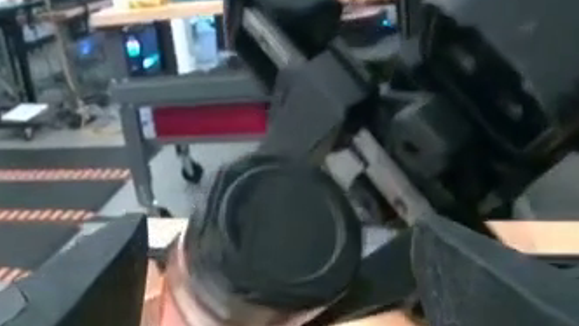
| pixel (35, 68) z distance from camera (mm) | 4532 |
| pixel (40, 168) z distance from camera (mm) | 3394 |
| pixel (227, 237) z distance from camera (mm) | 130 |
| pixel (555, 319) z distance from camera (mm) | 71 |
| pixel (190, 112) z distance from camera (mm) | 2434 |
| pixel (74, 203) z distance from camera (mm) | 2850 |
